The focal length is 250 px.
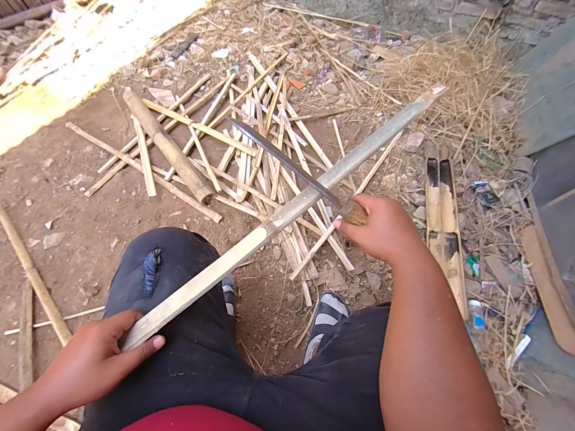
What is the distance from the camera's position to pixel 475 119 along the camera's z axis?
1181mm

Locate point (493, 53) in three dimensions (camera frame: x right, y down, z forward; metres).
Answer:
(1.085, -0.856, 1.322)

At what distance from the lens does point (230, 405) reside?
34.7cm

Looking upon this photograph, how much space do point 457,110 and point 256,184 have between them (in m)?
1.031

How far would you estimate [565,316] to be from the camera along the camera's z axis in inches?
26.59

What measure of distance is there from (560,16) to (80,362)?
2.294 metres

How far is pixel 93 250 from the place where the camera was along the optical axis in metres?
0.866

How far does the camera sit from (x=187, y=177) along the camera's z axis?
0.945 metres

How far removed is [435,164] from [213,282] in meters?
1.051

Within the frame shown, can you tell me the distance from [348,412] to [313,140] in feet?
3.340

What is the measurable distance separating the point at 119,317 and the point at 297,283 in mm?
545

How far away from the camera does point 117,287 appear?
40.2cm

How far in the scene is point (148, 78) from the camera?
137.6 cm

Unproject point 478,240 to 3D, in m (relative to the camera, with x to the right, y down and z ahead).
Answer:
(0.678, 0.088, 0.894)

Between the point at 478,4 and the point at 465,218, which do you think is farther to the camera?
the point at 478,4

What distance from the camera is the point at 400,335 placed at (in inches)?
11.29

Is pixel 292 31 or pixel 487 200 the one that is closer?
pixel 487 200

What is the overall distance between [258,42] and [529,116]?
147.0 cm

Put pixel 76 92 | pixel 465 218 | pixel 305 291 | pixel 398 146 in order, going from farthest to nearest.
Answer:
1. pixel 76 92
2. pixel 398 146
3. pixel 465 218
4. pixel 305 291

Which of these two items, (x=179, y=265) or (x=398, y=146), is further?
(x=398, y=146)

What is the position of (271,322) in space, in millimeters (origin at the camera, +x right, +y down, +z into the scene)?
(-48, 328, 769)

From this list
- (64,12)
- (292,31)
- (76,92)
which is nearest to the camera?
(76,92)

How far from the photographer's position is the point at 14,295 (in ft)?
2.557
